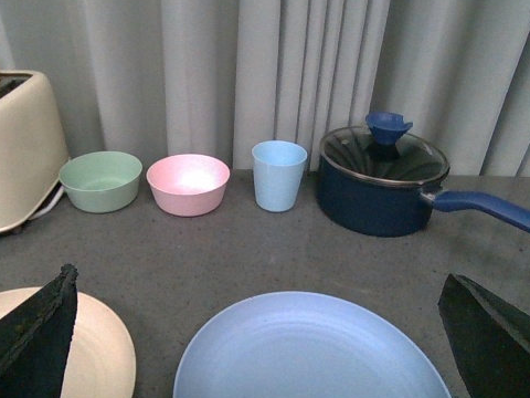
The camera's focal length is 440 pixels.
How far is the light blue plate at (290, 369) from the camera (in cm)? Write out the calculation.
Real size ≈ 22.0 cm
Edge pixels: (178, 369), (435, 369)
Apparent size = 435 - 178 = 257 px
Distance = focal length × real size / apparent size = 440 × 22.0 / 257 = 37.7 cm
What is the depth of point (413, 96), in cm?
66.3
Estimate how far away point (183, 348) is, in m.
0.42
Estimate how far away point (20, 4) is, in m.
0.62
